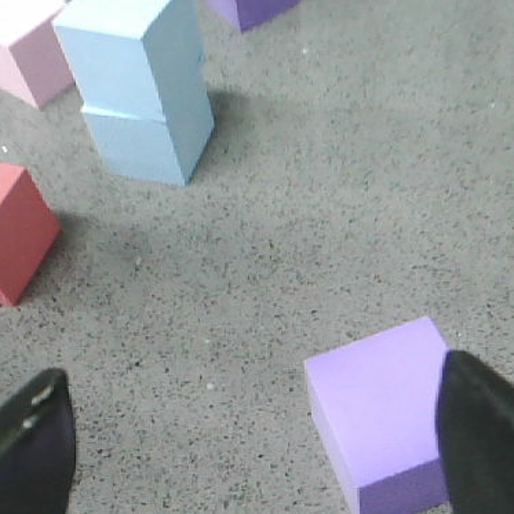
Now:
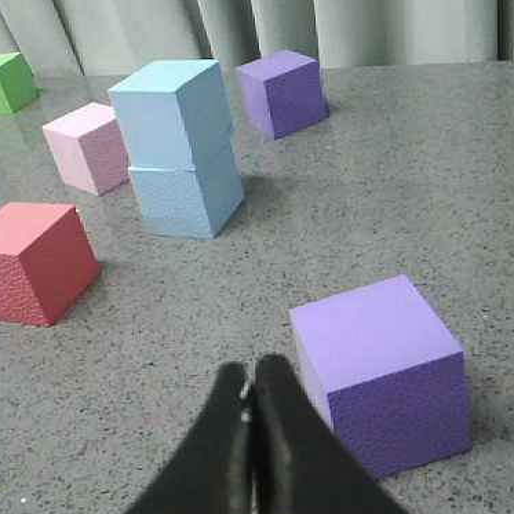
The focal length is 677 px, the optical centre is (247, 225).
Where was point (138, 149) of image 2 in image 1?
[94, 91]
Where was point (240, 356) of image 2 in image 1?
[234, 357]
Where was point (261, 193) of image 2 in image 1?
[232, 119]
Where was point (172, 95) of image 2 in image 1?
[138, 42]
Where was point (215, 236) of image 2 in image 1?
[187, 182]
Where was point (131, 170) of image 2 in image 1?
[85, 111]
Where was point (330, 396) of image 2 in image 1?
[360, 488]
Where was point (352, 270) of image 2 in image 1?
[345, 241]
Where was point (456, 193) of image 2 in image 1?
[453, 134]
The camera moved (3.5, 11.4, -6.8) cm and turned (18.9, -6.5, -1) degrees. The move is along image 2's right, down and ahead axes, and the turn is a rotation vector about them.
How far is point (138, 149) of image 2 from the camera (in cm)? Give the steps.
Same point in image 1: (94, 91)
Lens distortion: small
With the camera's turn undone = (94, 91) rotated by (-18.9, 6.5, 1) degrees = (175, 315)
Disparity in y = 315 - 149 = 166 px
Pixels from centre = 315 - 225 = 90 px
Depth = (focal length * move down - pixels from centre * move ahead) / disparity = (677 * 11.4 - 90 * (-6.8)) / 166 = (7717.8 - (-612)) / 166 = 8329.8 / 166 = 50.2 cm
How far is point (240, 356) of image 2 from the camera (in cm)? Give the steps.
Same point in image 1: (234, 357)
Lens distortion: small
With the camera's turn undone = (234, 357) rotated by (-18.9, 6.5, 1) degrees = (310, 617)
Disparity in y = 617 - 356 = 261 px
Pixels from centre = 617 - 225 = 392 px
Depth = (focal length * move down - pixels from centre * move ahead) / disparity = (677 * 11.4 - 392 * (-6.8)) / 261 = (7717.8 - (-2665.6)) / 261 = 10383.4 / 261 = 39.8 cm
